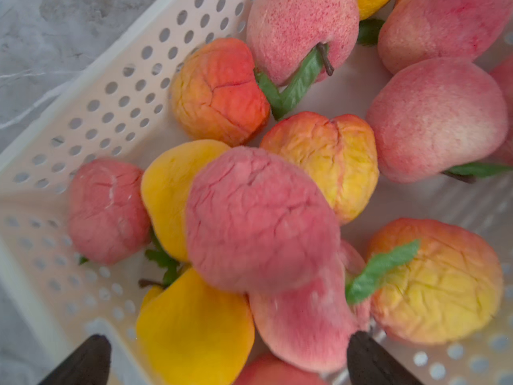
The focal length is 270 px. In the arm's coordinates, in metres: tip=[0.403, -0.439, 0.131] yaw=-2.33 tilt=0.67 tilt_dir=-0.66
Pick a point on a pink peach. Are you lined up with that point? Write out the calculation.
Pink peach: pixel (258, 219)
Where the gripper would land, going straight down: (236, 316)
Error right in the image ~ 0.012 m
Error up in the image ~ 0.041 m
Image right, in the arm's axes = (cos(yaw), sin(yaw)) = (cos(-2.33), sin(-2.33)) = (-0.688, -0.725)
Image up, in the arm's axes = (-sin(yaw), cos(yaw)) = (0.725, -0.688)
Move = error right * image right + error up * image up = 0.012 * (-0.688, -0.725) + 0.041 * (0.725, -0.688) = (0.021, -0.037) m
New position = tip + move = (0.403, -0.439) + (0.021, -0.037) = (0.424, -0.476) m
Distance to move = sqrt(0.021**2 + (-0.037)**2) = 0.043 m
Lined up (within 0.02 m)? 0.043 >= 0.02, so no
